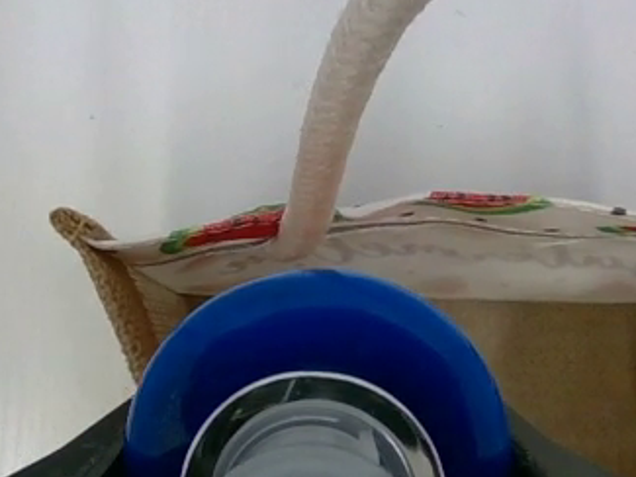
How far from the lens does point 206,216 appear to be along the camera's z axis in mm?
335

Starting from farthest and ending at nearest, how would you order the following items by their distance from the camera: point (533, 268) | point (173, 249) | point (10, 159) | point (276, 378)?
point (10, 159), point (533, 268), point (173, 249), point (276, 378)

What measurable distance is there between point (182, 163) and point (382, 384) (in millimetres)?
250

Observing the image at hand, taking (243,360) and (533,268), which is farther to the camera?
(533,268)

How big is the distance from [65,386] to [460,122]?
0.679ft

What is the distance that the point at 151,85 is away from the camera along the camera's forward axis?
0.346m

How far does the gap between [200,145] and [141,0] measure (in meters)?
0.073

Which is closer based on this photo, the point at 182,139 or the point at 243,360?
the point at 243,360

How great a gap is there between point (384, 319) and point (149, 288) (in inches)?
3.83

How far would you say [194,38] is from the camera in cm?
35.0

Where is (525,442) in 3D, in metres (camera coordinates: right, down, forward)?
(0.031, 0.030, 0.112)

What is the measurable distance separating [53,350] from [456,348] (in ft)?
0.828

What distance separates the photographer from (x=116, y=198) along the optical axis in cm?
33.5

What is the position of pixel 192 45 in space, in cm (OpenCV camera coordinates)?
(-5.6, -8.5, 35.0)

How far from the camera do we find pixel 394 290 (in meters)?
0.112

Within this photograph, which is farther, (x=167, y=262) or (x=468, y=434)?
(x=167, y=262)

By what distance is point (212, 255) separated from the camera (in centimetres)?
18.7

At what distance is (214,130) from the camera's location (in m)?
0.342

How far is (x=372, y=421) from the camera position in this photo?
0.099 m

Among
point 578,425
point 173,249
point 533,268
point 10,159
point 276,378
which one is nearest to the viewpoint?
point 276,378

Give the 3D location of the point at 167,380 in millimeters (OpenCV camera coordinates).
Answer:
(-21, 20, 107)

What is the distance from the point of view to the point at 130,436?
10.9 cm

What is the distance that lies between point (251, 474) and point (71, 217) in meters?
0.112
